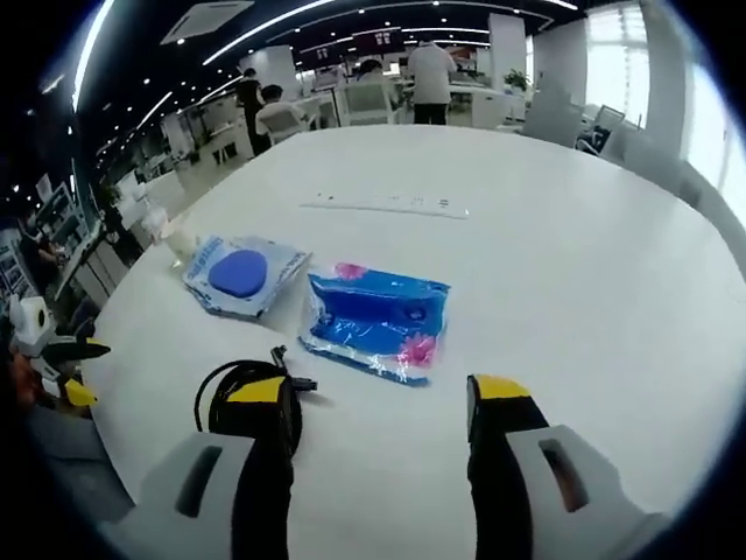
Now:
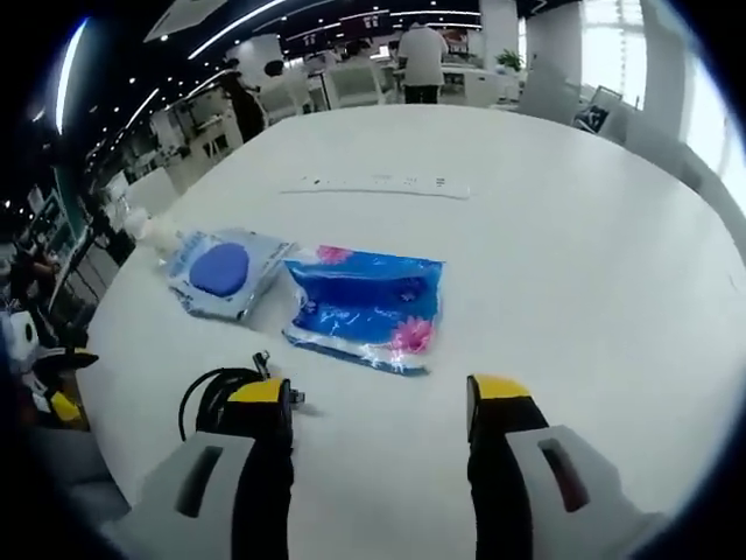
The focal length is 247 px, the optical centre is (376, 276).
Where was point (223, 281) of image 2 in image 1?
[241, 284]
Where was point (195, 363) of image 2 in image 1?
[212, 356]
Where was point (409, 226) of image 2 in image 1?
[413, 244]
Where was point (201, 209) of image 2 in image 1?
[217, 216]
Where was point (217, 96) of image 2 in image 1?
[229, 104]
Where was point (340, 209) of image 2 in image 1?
[352, 225]
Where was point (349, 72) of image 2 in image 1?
[359, 89]
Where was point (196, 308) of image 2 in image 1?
[214, 307]
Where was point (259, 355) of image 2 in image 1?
[277, 349]
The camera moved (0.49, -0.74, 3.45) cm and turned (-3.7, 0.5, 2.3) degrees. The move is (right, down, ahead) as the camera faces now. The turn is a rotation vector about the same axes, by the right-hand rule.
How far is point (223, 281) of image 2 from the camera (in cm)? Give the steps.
Same point in image 1: (241, 284)
Lens distortion: too large to triangulate
Depth by eye ≈ 24.8 cm
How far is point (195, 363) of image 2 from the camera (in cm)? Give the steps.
Same point in image 1: (212, 356)
Lens distortion: too large to triangulate
Depth by eye ≈ 19.6 cm
